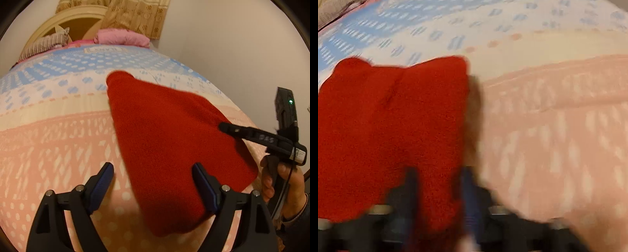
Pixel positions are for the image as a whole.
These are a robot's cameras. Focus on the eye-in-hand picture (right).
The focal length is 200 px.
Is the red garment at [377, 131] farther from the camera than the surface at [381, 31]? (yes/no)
no
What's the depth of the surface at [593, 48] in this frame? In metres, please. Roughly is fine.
0.21
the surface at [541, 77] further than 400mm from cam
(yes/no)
no
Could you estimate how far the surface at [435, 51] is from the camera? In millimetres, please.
276
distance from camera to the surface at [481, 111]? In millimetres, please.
187
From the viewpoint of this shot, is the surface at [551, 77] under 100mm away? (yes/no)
no
